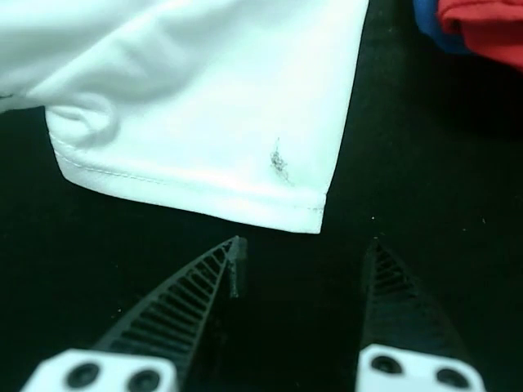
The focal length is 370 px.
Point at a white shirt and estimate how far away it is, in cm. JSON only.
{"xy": [204, 99], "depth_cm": 15.5}
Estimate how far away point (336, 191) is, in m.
0.160
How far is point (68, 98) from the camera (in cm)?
15.3
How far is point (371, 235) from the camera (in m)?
0.162
